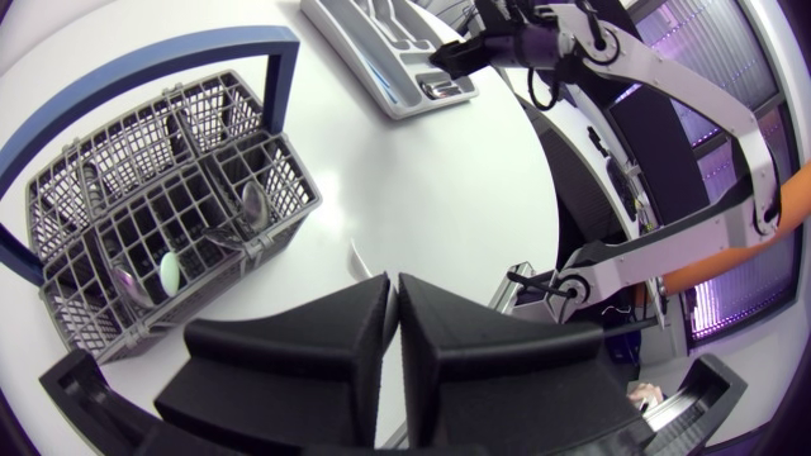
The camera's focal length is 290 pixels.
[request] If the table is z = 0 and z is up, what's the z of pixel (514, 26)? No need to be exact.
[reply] approx. 24 cm
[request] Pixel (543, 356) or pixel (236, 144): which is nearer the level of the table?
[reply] pixel (236, 144)
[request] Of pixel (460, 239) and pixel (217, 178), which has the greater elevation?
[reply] pixel (217, 178)
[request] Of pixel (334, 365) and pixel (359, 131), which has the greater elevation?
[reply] pixel (334, 365)
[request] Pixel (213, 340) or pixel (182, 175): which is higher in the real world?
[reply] pixel (213, 340)
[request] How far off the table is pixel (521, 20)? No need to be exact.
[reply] approx. 25 cm
